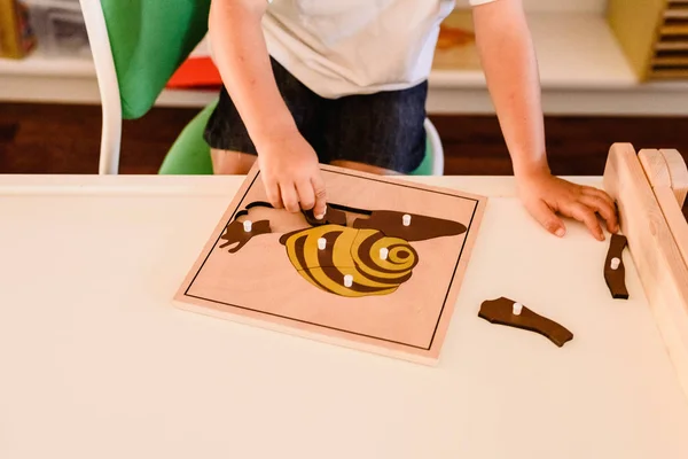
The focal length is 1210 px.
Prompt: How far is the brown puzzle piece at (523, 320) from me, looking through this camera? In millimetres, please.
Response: Its depth is about 998 mm.

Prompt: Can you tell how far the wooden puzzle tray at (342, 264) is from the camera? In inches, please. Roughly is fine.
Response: 41 in from the camera.

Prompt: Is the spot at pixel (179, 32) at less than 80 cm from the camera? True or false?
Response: false

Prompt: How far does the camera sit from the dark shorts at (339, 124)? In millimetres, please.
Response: It's roughly 1371 mm from the lens.

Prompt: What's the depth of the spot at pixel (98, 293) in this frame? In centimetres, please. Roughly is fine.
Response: 102 cm.

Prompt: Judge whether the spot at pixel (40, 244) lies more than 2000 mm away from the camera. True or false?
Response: false

